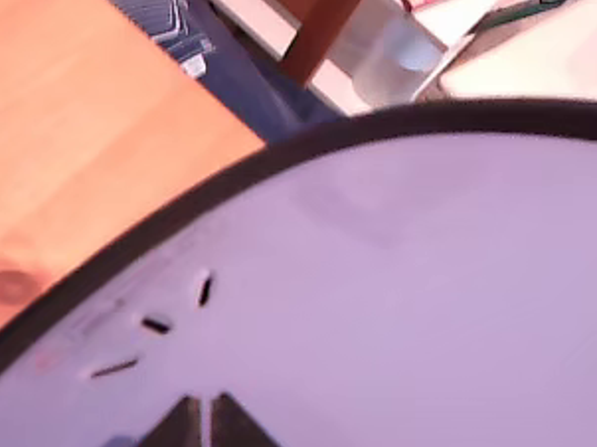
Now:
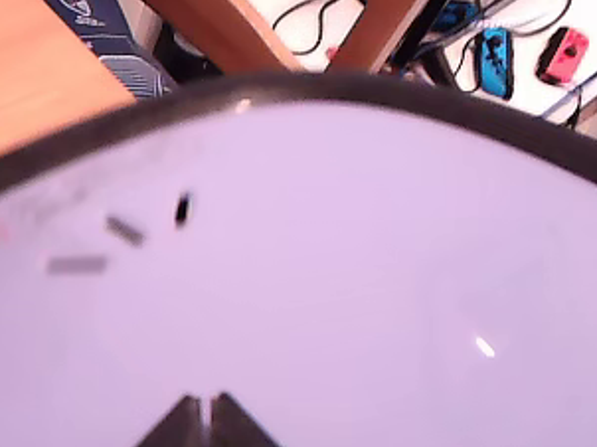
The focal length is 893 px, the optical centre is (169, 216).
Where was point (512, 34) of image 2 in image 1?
out of view
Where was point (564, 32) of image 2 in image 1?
out of view
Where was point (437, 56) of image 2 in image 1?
out of view
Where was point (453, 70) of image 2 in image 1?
out of view
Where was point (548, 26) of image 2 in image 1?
out of view
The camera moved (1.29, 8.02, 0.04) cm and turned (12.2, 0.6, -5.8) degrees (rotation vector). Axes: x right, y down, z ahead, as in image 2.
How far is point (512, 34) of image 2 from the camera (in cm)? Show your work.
In image 1: out of view, so can't triangulate
Estimated depth ≈ 119.0 cm
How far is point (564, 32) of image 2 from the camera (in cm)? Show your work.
In image 1: out of view, so can't triangulate
Estimated depth ≈ 120.1 cm
